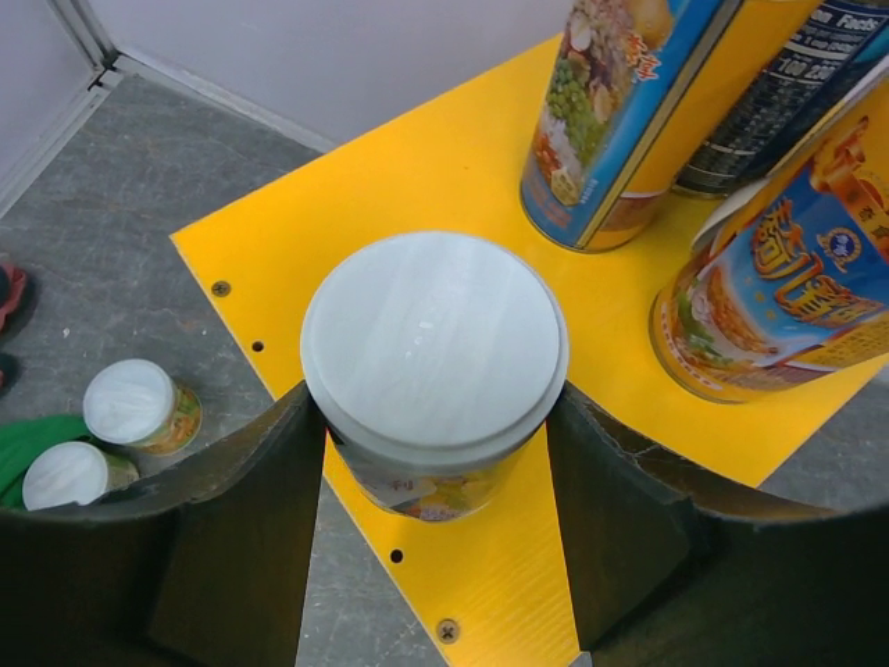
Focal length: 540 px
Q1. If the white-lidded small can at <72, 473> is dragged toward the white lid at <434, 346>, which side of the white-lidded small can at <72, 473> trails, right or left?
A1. left

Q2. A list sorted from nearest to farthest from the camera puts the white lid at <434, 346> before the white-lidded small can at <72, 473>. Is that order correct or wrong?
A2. correct

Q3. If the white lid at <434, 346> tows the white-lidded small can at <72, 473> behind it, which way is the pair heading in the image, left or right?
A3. right

